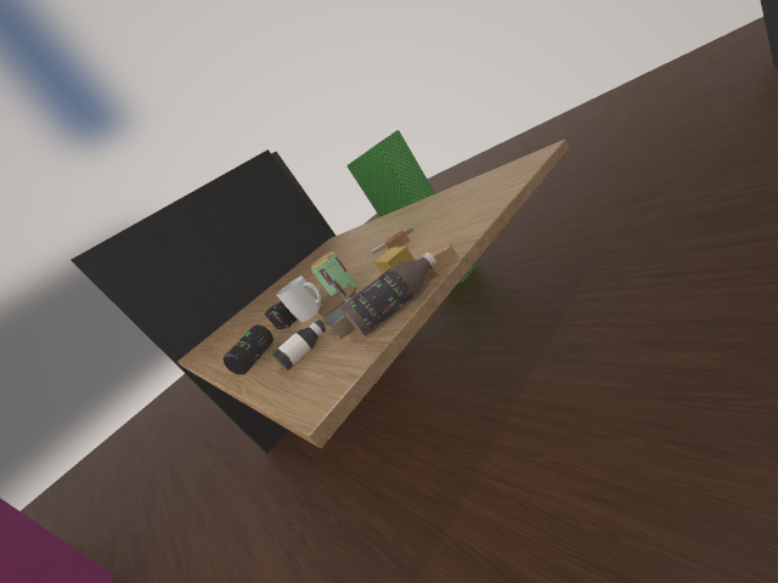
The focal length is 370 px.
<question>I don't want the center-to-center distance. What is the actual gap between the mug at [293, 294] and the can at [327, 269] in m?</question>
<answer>0.016</answer>
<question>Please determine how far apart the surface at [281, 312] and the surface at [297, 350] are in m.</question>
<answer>0.294</answer>
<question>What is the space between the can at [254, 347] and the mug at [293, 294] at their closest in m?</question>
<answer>0.072</answer>
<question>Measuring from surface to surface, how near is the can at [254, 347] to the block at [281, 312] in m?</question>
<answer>0.054</answer>
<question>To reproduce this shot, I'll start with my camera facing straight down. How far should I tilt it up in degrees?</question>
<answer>71</answer>
